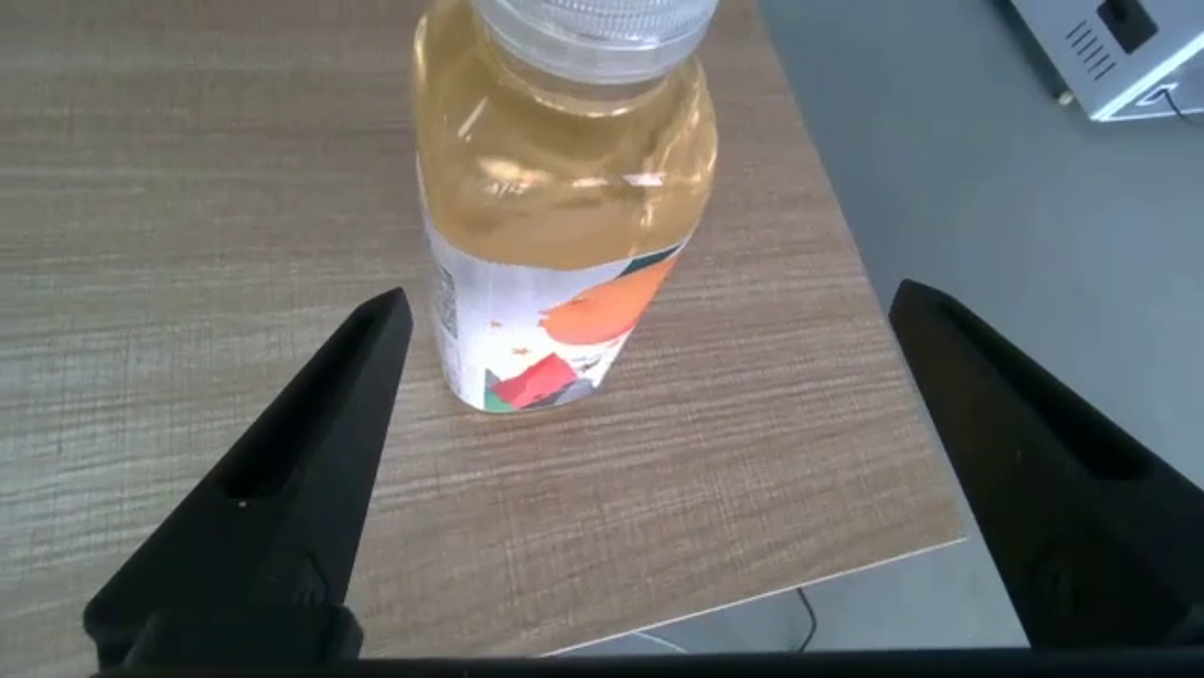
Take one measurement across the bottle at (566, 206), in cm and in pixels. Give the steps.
True span ≈ 6.2 cm
Endpoints: (424, 206), (704, 206)
Span in the image = 704 − 424 = 280 px
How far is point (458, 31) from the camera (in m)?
0.12
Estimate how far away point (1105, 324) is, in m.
1.39
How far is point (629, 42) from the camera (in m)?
0.10
